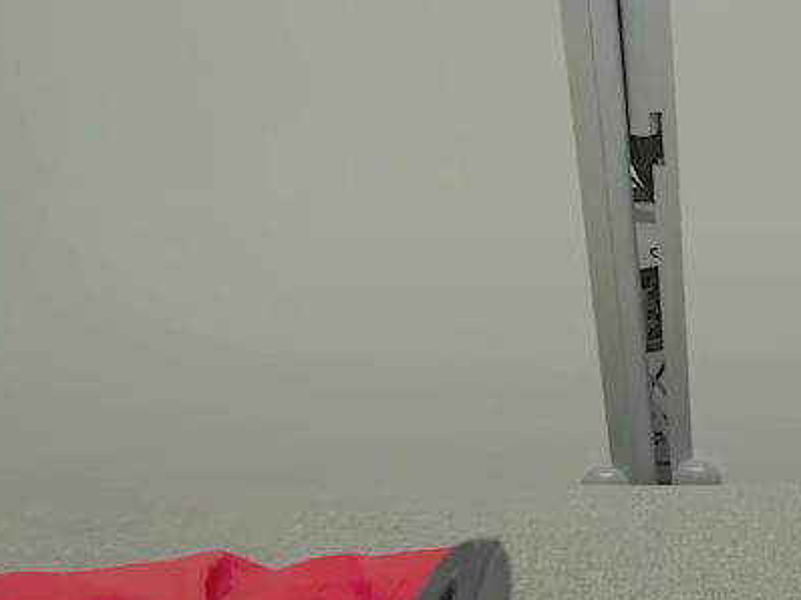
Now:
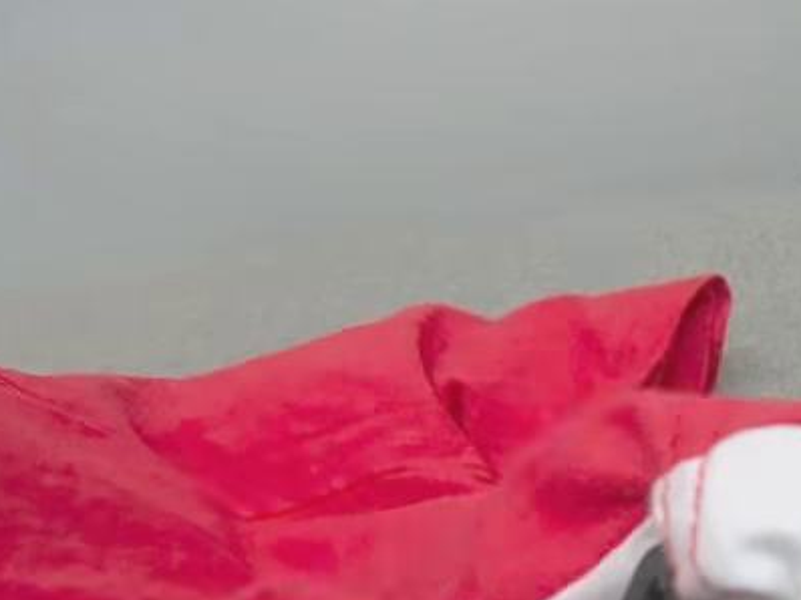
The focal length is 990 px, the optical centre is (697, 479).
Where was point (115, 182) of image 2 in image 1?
out of view
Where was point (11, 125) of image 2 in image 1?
out of view
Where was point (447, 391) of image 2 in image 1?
out of view
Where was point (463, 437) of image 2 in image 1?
out of view
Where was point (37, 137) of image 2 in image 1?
out of view
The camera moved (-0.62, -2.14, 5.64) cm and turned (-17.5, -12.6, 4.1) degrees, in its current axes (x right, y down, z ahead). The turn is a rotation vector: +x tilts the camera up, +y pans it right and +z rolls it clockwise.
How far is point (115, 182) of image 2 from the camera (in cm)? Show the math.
Same point in image 1: out of view, so can't triangulate
Depth by eye ≈ 79.1 cm
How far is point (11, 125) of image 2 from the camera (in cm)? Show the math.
Same point in image 1: out of view, so can't triangulate
Depth by eye ≈ 76.9 cm
